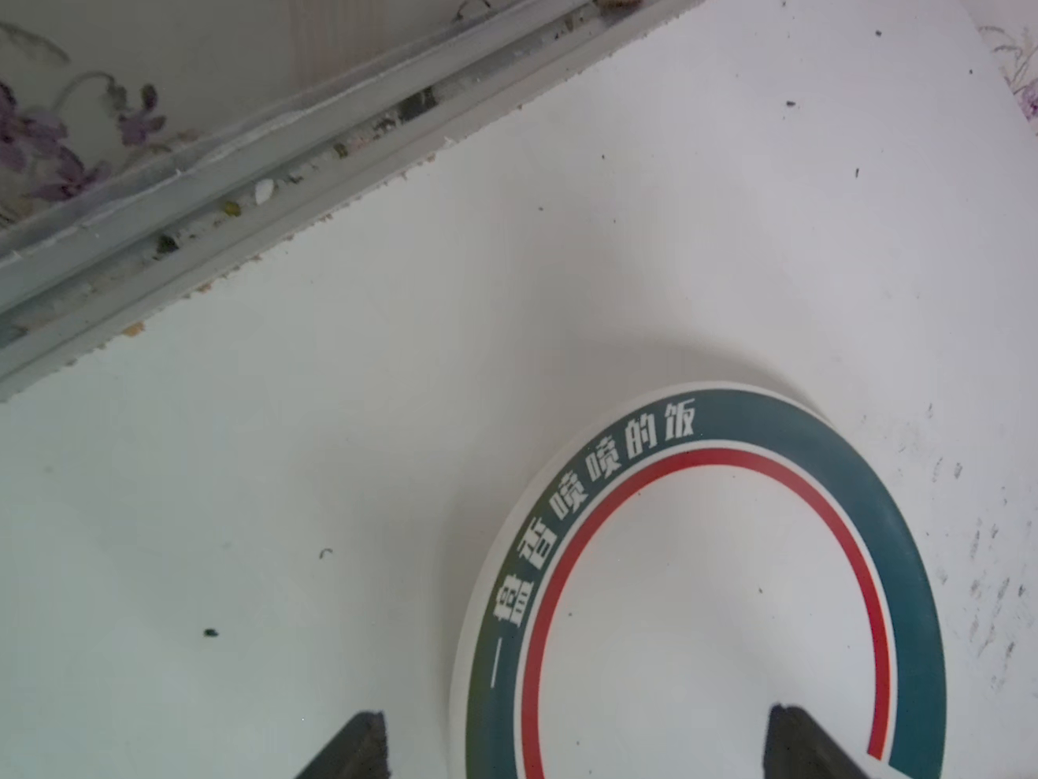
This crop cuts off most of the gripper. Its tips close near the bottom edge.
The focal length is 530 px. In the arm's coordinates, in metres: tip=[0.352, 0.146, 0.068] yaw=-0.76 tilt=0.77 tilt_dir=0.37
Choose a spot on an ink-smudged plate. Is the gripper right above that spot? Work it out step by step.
Ink-smudged plate: pixel (703, 576)
Going straight down, the gripper lands at: (502, 685)
Error right in the picture ≈ 0.075 m
Error up in the picture ≈ 0.024 m
Picture right, in the arm's axes = (cos(yaw), sin(yaw)) = (cos(-0.76), sin(-0.76)) = (0.725, -0.689)
Picture up, in the arm's axes = (-sin(yaw), cos(yaw)) = (0.689, 0.725)
Move = error right · picture right + error up · picture up = 0.075 · (0.725, -0.689) + 0.024 · (0.689, 0.725) = (0.071, -0.034) m
Target = tip + move = (0.352, 0.146) + (0.071, -0.034) = (0.423, 0.112) m
Distance to move = √(0.071² + (-0.034)²) = 0.079 m
Lined up (within 0.02 m)? 0.079 ≥ 0.02, so no
